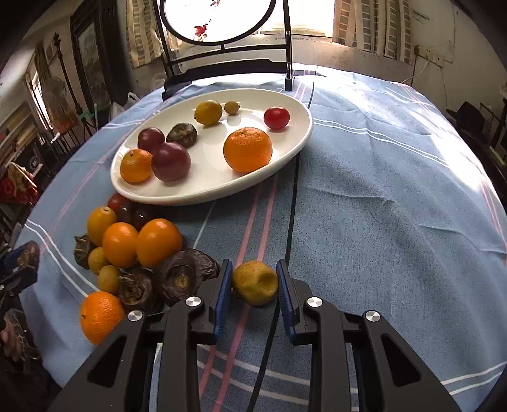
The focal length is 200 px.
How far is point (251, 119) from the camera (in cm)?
26.0
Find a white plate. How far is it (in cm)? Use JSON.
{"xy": [210, 179], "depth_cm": 18.8}
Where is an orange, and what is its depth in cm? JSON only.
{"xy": [247, 148], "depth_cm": 16.1}
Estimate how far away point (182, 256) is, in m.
0.121
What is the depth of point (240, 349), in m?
0.099
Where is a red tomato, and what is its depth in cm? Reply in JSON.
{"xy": [277, 116], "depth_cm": 21.2}
